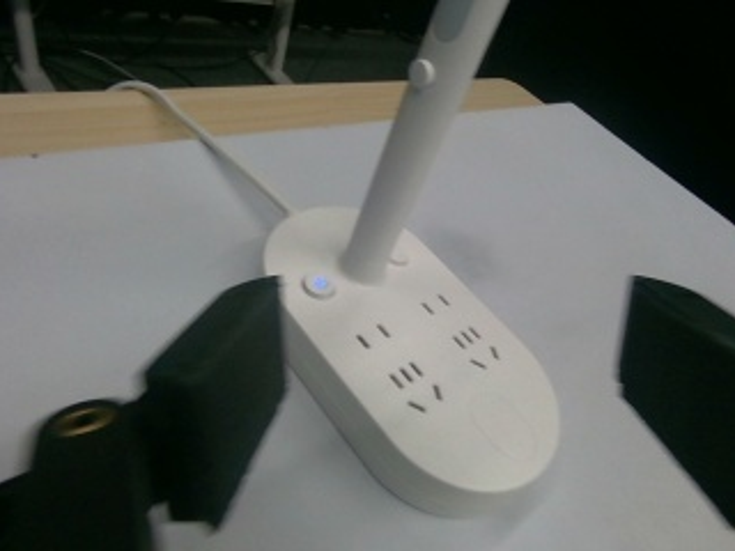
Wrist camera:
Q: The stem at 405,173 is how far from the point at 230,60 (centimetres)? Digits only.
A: 187.1
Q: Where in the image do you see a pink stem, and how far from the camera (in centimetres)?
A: Not in frame.
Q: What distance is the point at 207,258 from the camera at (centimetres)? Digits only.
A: 27.4
